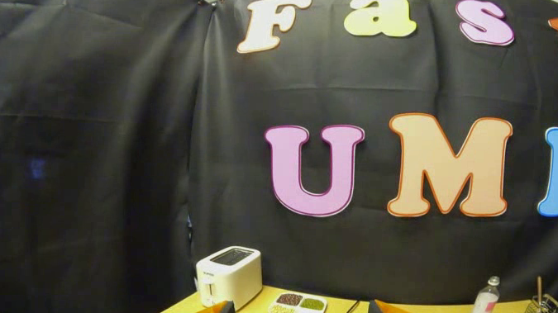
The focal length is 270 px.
Question: Can you tell how far pixel x=217, y=122 is from the camera, in metres?
Answer: 0.940 m or so.

Question: camera to pixel x=367, y=196 distance pls
Answer in metres.
Answer: That's 0.671 m.

Question: Who's farther from the camera here, pixel x=345, y=311 or pixel x=183, y=233?
Answer: Pixel x=183, y=233, by depth.

